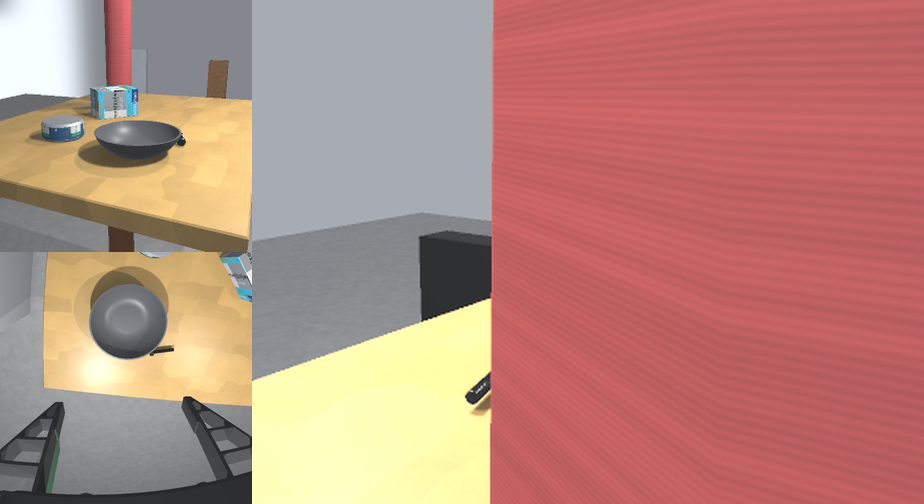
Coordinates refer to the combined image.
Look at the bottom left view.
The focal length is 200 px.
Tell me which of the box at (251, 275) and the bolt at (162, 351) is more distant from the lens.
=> bolt
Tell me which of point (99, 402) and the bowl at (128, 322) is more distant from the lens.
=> point (99, 402)
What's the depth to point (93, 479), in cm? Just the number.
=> 204.2
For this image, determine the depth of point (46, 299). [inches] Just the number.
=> 14.3
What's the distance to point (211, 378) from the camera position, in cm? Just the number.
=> 49.0
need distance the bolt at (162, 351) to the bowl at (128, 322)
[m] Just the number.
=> 0.096
